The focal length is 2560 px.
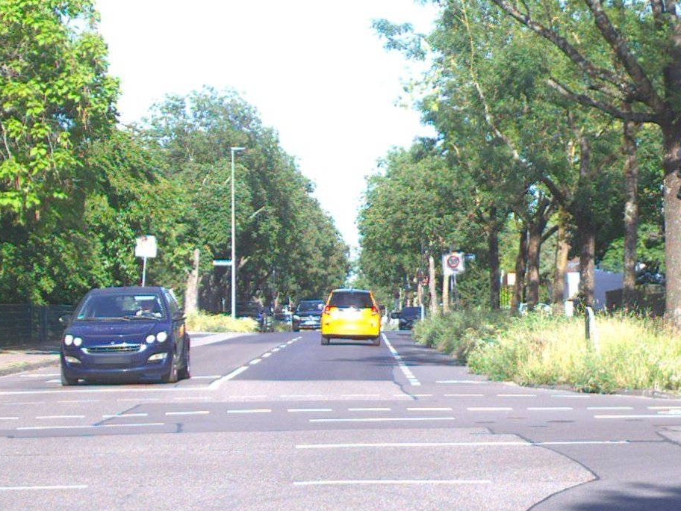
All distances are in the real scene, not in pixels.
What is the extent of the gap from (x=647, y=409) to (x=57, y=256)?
4126 cm

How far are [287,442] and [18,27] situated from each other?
101ft

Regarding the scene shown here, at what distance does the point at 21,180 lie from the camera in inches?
2102

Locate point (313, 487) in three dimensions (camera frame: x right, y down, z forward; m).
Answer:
(-0.19, 1.66, 18.46)

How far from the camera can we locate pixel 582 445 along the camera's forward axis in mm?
22444

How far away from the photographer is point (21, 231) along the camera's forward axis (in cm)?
6470

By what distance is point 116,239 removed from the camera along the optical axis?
67651mm

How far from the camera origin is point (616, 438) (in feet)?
76.4

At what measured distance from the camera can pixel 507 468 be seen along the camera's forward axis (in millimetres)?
19939

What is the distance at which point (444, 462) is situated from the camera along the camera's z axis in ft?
66.9

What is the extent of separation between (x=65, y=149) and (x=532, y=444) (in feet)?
103

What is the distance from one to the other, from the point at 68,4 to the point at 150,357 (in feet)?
55.5

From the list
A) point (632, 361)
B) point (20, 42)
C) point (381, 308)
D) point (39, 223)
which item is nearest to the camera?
point (632, 361)

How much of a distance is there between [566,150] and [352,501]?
152ft

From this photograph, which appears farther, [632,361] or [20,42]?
[20,42]

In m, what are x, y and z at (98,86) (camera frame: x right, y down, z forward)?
(-5.00, -3.47, 53.12)

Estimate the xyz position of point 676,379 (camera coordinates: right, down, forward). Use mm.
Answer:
(4348, 1591, 33002)

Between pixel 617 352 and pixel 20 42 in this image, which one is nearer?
pixel 617 352

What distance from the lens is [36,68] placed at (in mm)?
53256

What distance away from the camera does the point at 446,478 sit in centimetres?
1904

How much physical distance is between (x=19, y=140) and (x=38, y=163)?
3587 millimetres

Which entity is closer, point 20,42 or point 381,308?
point 20,42

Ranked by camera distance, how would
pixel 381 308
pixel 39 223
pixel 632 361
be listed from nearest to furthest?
pixel 632 361 < pixel 39 223 < pixel 381 308
